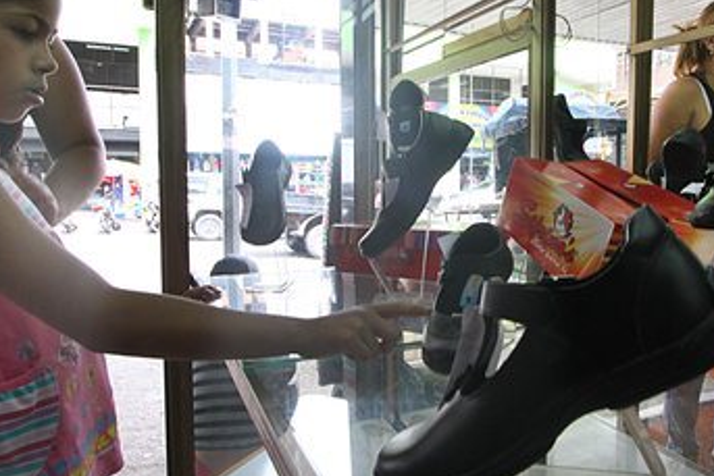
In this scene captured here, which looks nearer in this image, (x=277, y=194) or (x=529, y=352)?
(x=529, y=352)

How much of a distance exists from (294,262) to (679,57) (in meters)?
1.30

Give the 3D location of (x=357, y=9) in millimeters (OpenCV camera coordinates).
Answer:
(4, -436, 1259)

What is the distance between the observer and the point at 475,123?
0.79 meters

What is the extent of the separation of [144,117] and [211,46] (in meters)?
0.46

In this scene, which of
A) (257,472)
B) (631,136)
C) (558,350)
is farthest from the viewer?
(257,472)

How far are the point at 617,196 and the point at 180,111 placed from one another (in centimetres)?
85

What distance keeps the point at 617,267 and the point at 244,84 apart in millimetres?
1852

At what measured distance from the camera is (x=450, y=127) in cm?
73

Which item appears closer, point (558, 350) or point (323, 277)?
point (558, 350)

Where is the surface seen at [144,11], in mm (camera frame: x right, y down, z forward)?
(-1005, -1096, 3326)

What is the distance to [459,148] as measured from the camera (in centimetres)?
74

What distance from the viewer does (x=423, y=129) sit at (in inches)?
28.3

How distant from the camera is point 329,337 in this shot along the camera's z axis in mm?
396

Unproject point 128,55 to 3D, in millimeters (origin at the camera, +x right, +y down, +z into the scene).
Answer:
(-1319, -1076, 4057)

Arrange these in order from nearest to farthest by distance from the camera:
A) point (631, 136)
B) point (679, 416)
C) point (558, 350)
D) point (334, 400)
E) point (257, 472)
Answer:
point (558, 350) < point (631, 136) < point (679, 416) < point (334, 400) < point (257, 472)

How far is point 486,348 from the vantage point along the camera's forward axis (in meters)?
0.32

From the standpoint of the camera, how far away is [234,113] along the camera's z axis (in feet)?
6.71

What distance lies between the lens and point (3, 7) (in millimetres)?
555

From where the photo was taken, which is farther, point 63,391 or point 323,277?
point 323,277

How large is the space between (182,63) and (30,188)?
1.29ft

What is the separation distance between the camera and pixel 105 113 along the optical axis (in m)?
4.38

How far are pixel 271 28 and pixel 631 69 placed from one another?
1528 millimetres
